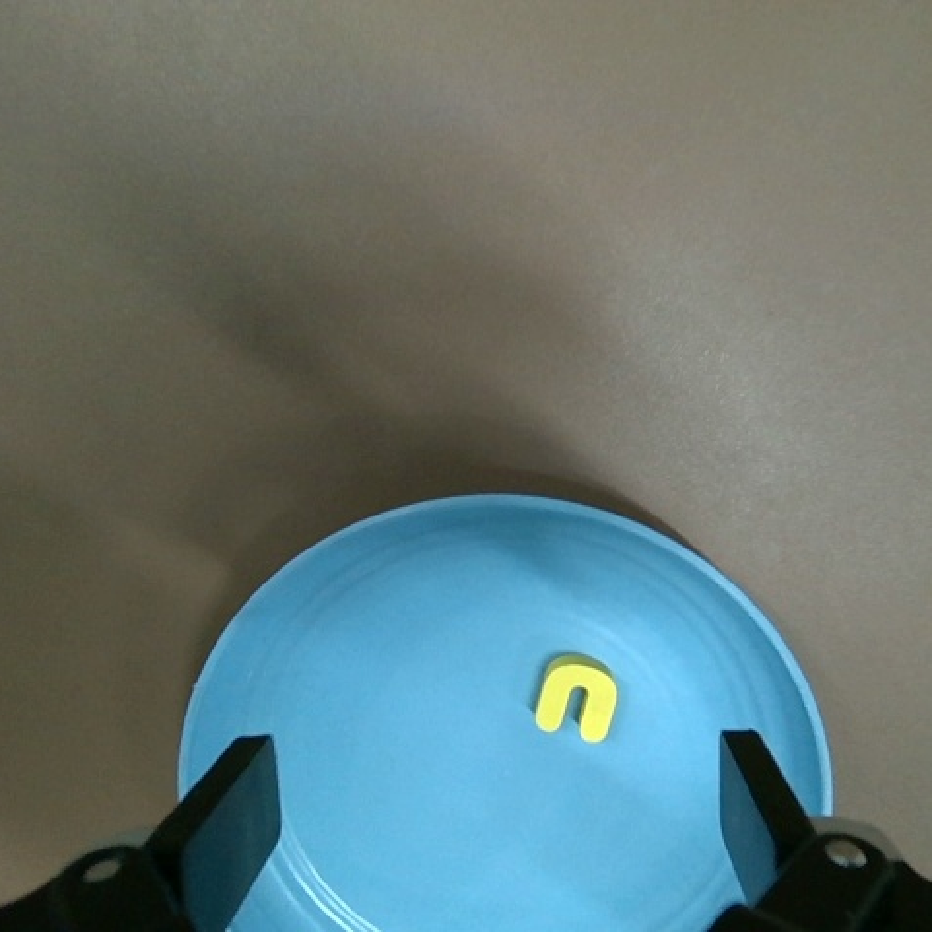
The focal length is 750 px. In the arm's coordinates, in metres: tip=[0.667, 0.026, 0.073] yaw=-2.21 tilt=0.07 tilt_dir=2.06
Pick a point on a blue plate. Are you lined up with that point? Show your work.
Blue plate: pixel (393, 655)
Where the gripper would land: (519, 621)
Offset right in the image ≈ -0.040 m
Offset up in the image ≈ -0.011 m
Image right, in the arm's axes = (cos(yaw), sin(yaw)) = (cos(-2.21), sin(-2.21)) = (-0.597, -0.803)
Image up, in the arm's axes = (-sin(yaw), cos(yaw)) = (0.803, -0.597)
Move = offset right · image right + offset up · image up = -0.040 · (-0.597, -0.803) + (-0.011) · (0.803, -0.597) = (0.015, 0.039) m
Goal = tip + move = (0.667, 0.026) + (0.015, 0.039) = (0.682, 0.065) m
Distance to move = √(0.015² + 0.039²) = 0.042 m
Lined up (within 0.02 m)? 0.042 ≥ 0.02, so no
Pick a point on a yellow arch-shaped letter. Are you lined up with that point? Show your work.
Yellow arch-shaped letter: pixel (573, 670)
Where the gripper would land: (519, 621)
Offset right in the image ≈ 0.016 m
Offset up in the image ≈ -0.015 m
Image right, in the arm's axes = (cos(yaw), sin(yaw)) = (cos(-2.21), sin(-2.21)) = (-0.597, -0.803)
Image up, in the arm's axes = (-sin(yaw), cos(yaw)) = (0.803, -0.597)
Move = offset right · image right + offset up · image up = 0.016 · (-0.597, -0.803) + (-0.015) · (0.803, -0.597) = (-0.022, -0.004) m
Goal = tip + move = (0.667, 0.026) + (-0.022, -0.004) = (0.645, 0.022) m
Distance to move = √((-0.022)² + (-0.004)²) = 0.022 m
Lined up (within 0.02 m)? 0.022 ≥ 0.02, so no
